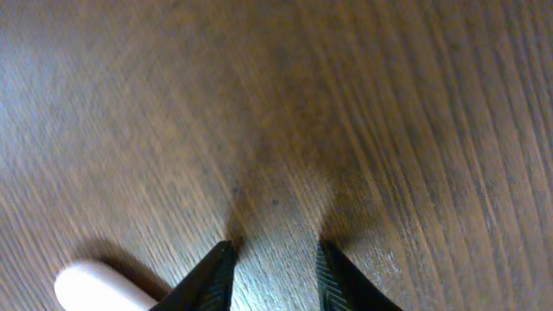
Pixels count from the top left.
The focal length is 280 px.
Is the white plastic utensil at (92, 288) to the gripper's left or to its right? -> left
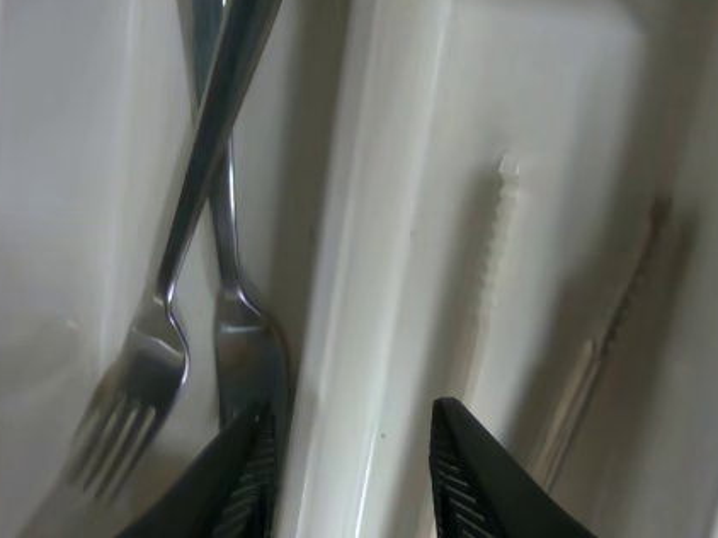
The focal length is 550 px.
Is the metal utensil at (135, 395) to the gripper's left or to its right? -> left
